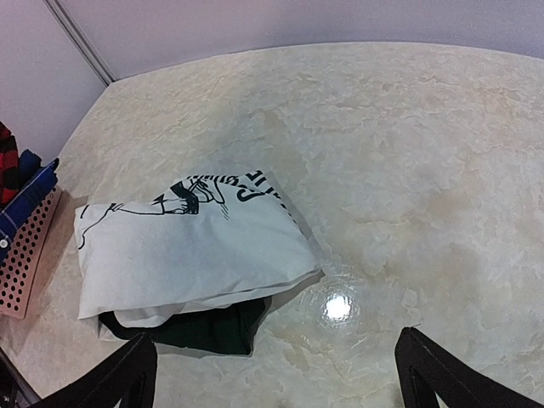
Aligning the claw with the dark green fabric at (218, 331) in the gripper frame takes 5 centimeters to the left and 12 centimeters down.
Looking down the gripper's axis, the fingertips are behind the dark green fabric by 11 centimeters.
